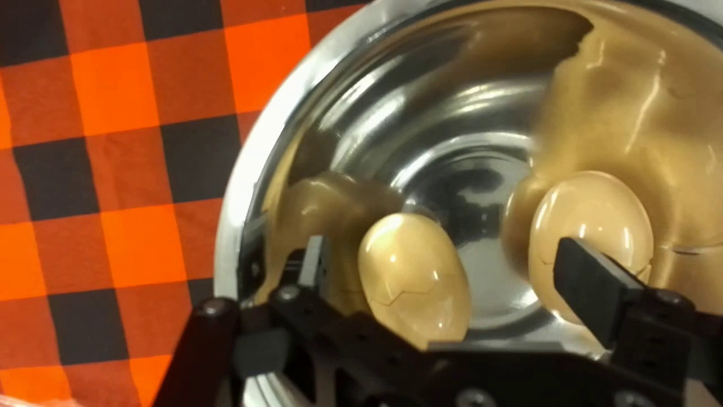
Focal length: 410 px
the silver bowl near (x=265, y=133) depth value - 14 centimeters
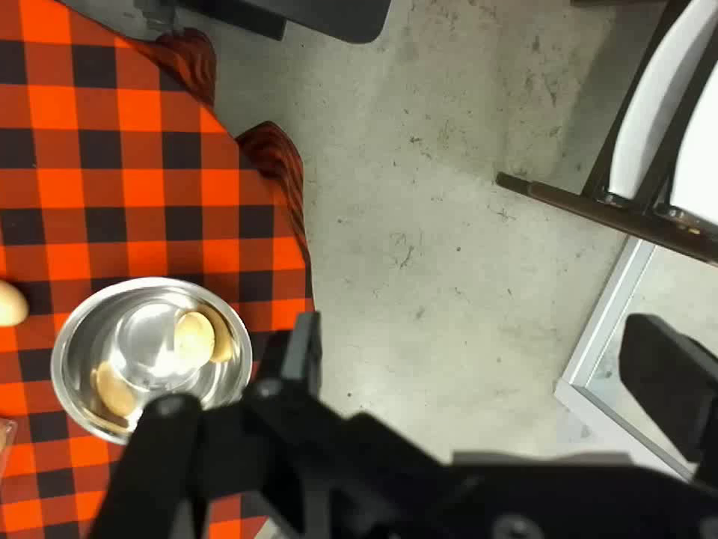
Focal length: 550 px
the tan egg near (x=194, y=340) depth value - 60 centimeters
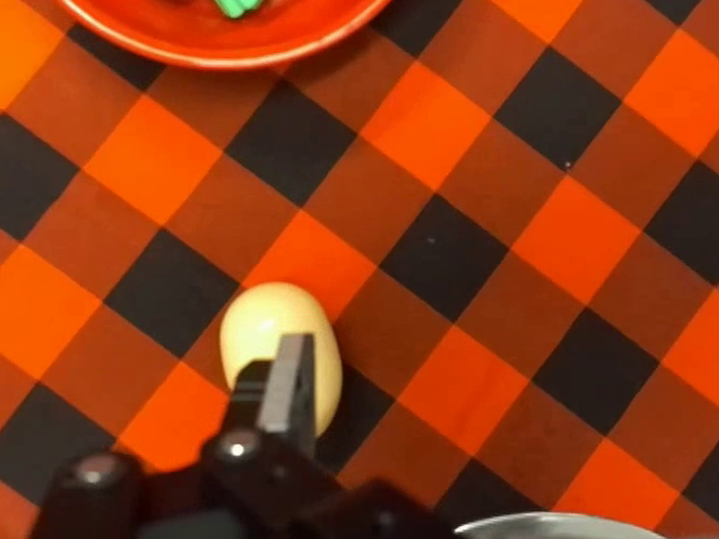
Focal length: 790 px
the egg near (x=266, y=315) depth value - 30 centimeters
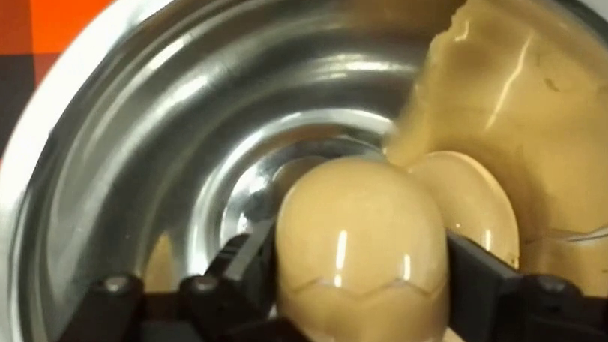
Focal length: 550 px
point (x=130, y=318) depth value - 11 centimeters
